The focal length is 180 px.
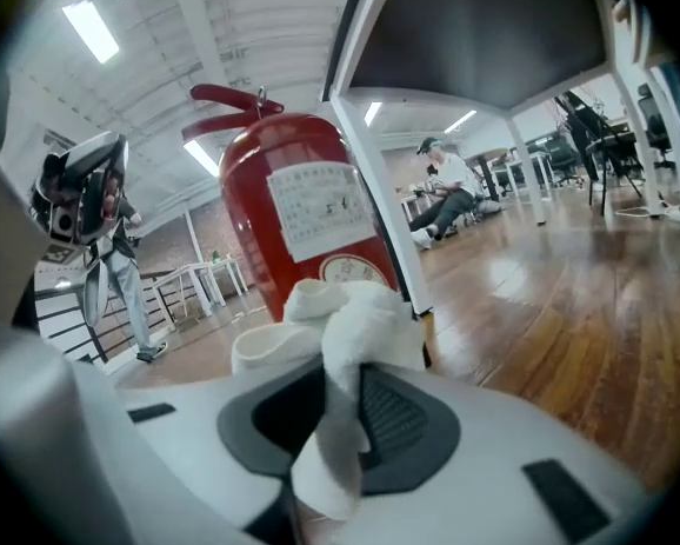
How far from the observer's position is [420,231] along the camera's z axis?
4.091 ft

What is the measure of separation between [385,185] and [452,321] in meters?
0.391

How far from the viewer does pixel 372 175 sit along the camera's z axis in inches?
15.64

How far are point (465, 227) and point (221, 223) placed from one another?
15.407 feet

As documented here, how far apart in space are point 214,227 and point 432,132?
21.382 ft

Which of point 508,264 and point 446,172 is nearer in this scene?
point 508,264

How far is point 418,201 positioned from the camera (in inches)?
176.93

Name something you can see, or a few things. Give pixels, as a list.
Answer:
- cloth (341,323)
- table (485,40)

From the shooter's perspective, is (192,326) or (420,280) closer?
(420,280)

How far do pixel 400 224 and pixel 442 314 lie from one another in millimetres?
283

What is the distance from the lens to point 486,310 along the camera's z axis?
14.95 inches

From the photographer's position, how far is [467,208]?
1.456 metres

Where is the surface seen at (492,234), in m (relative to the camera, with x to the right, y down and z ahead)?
(0.998, -0.242, 0.929)

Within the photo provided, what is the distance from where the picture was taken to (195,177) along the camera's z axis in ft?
10.290

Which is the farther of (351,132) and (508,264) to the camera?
(508,264)

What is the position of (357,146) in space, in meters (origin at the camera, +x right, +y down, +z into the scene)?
(0.042, -0.322, 0.394)

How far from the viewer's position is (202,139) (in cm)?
229.7

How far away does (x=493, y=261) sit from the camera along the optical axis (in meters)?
0.601
